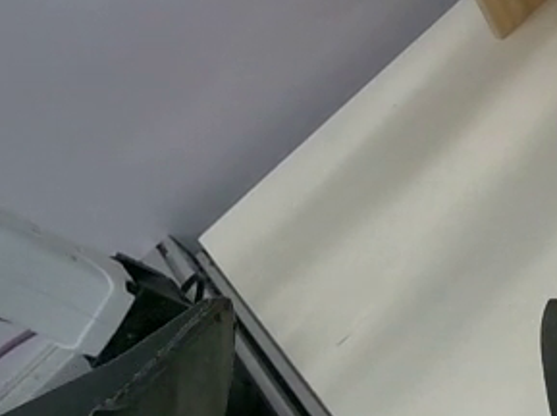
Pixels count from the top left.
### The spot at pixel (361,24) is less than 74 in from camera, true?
Yes.

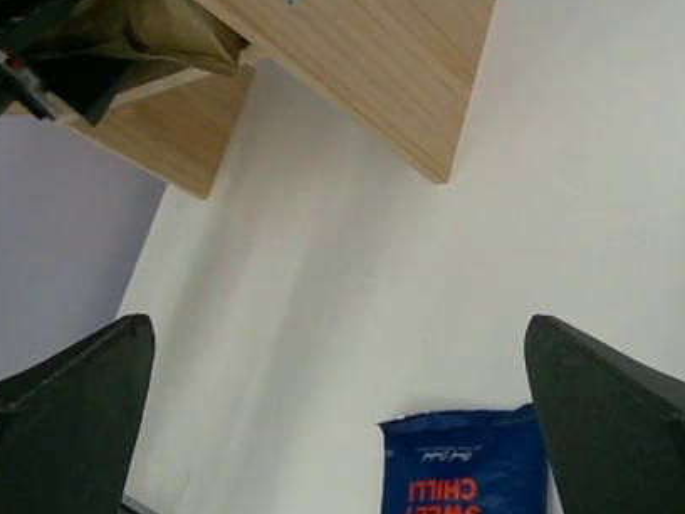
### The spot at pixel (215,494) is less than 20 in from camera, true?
No.

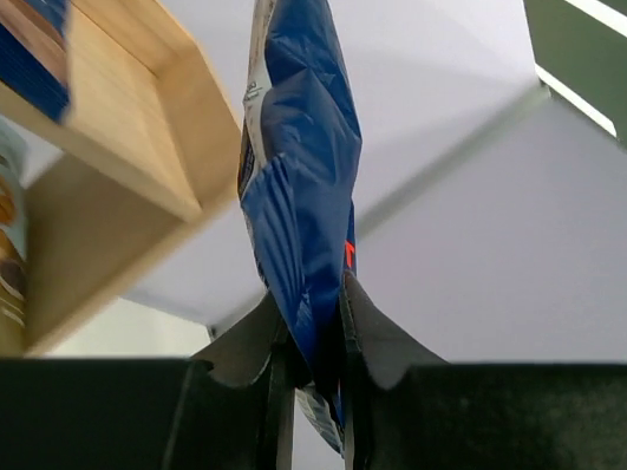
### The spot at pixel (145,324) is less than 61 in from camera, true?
Yes.

